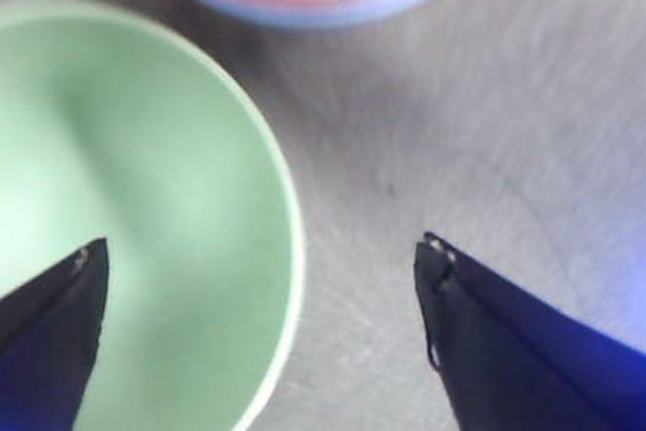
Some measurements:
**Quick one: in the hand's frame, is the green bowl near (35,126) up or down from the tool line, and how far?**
Down: 22 mm.

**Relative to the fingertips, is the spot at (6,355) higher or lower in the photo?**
Lower.

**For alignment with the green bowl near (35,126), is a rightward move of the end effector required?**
Nope.

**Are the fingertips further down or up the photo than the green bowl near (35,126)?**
Down.

